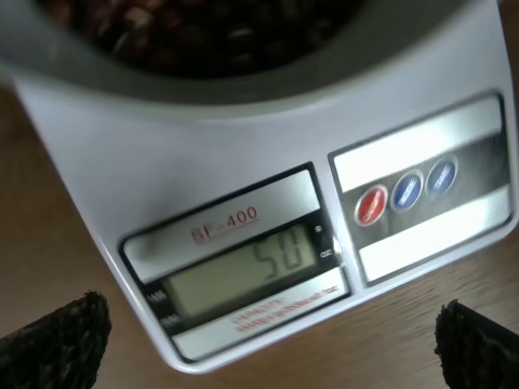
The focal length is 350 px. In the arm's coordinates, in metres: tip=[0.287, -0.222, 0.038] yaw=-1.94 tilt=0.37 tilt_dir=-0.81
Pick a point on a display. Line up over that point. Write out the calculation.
Display: pixel (275, 257)
Where the gripper would land: (263, 279)
Gap right in the image ≈ 0.003 m
Gap up in the image ≈ 0.008 m
Image right, in the arm's axes = (cos(yaw), sin(yaw)) = (cos(-1.94), sin(-1.94)) = (-0.361, -0.933)
Image up, in the arm's axes = (-sin(yaw), cos(yaw)) = (0.933, -0.361)
Move = gap right · image right + gap up · image up = 0.003 · (-0.361, -0.933) + 0.008 · (0.933, -0.361) = (0.006, -0.006) m
Target = tip + move = (0.287, -0.222) + (0.006, -0.006) = (0.293, -0.228) m
Length of the move = √(0.006² + (-0.006)²) = 0.008 m
Lined up before moving (within 0.02 m)? 0.008 < 0.02, so yes
